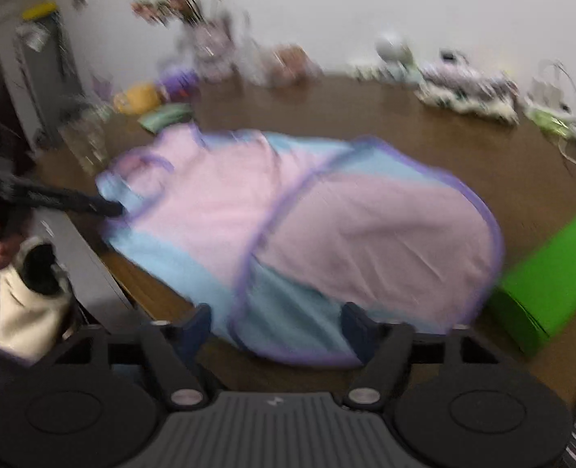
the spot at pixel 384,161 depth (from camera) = 35.3 cm
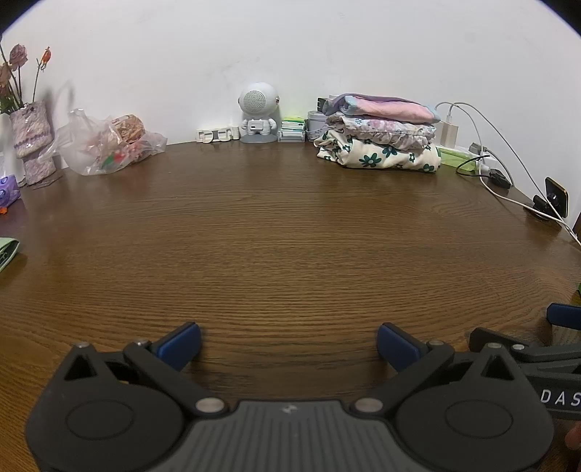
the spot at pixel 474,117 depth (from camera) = 50.8 cm
